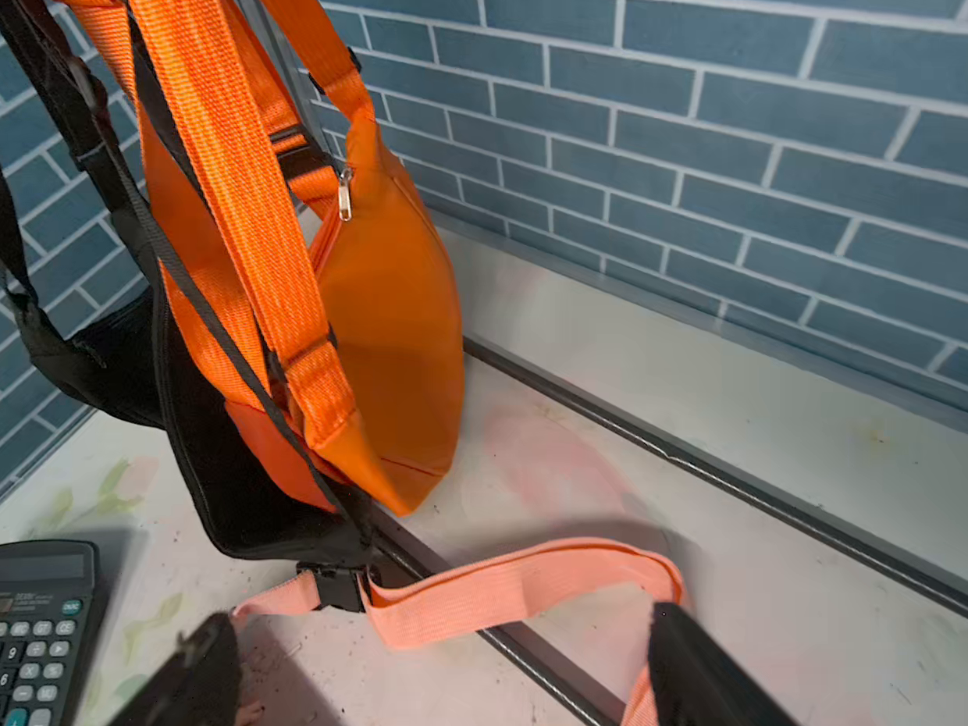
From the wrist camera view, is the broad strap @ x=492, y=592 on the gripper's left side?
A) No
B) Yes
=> A
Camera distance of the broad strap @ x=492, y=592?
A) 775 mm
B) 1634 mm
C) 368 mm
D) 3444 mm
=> C
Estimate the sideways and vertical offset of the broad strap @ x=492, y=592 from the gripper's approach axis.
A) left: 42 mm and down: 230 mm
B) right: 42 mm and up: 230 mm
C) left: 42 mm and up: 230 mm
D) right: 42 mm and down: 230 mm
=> D
